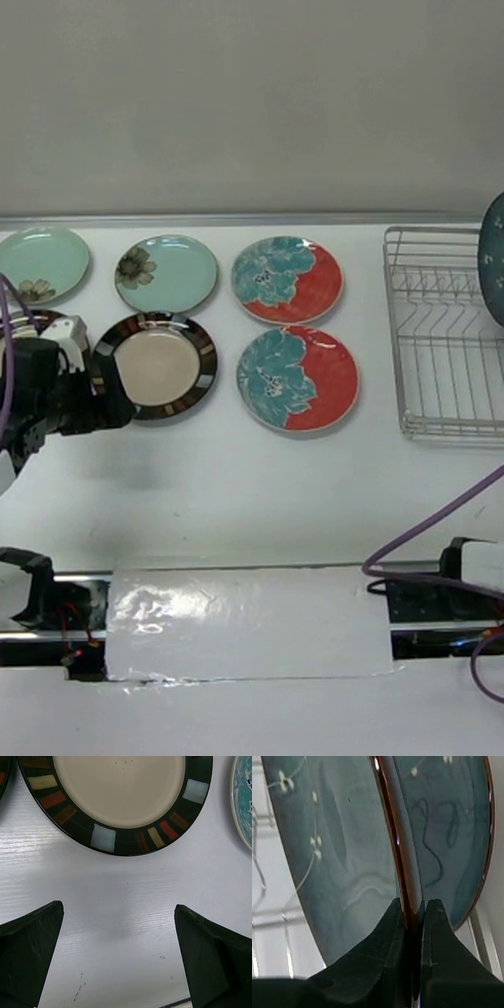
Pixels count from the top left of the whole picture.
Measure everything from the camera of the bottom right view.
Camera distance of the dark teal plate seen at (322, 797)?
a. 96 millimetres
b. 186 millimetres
b
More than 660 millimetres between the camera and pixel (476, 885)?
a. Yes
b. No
b
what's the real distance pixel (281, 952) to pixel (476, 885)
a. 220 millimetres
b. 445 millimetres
a
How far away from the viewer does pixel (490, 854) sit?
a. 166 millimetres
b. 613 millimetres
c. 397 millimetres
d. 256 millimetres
d
